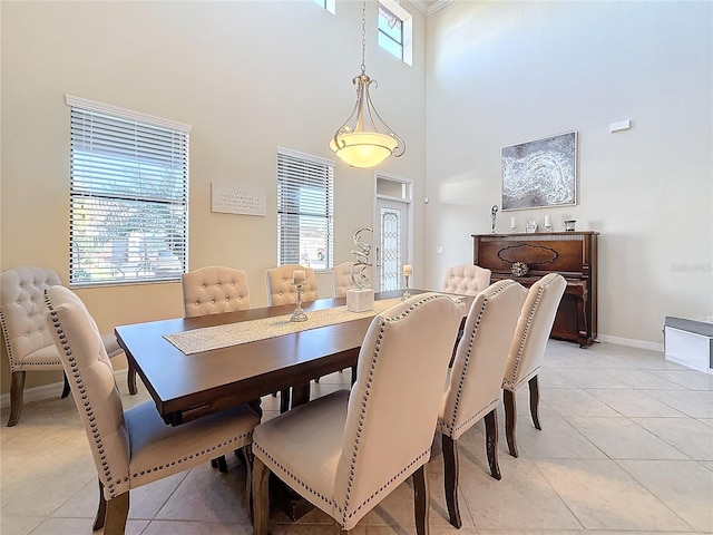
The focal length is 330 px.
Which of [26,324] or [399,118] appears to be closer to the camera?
[26,324]

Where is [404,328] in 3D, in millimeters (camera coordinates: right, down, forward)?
(134, 168, 904)

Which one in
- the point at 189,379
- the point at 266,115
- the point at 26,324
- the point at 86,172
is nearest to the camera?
the point at 189,379

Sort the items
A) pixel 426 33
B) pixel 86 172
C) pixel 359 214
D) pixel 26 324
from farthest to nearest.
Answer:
pixel 426 33 > pixel 359 214 > pixel 86 172 > pixel 26 324

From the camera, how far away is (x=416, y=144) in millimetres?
5816

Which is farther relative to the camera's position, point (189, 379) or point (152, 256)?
point (152, 256)

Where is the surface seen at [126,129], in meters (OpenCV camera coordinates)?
(-2.06, -1.23, 2.93)

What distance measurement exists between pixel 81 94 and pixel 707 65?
19.9ft

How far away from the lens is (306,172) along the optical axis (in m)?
4.31

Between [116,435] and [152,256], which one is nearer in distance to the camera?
[116,435]

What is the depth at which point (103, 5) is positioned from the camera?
9.17 ft

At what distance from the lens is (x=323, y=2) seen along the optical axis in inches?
178

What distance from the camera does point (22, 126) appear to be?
2461mm

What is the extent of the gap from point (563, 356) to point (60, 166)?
201 inches

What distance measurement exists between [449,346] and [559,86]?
4.91m

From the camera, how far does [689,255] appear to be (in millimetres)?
3568

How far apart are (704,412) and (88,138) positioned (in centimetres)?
524

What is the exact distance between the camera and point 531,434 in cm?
210

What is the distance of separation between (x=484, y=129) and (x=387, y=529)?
5.40m

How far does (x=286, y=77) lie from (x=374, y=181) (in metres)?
1.86

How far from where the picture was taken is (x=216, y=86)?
3.47 metres

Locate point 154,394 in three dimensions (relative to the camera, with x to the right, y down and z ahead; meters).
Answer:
(-0.62, 0.39, 1.00)

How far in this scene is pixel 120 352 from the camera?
2566 mm
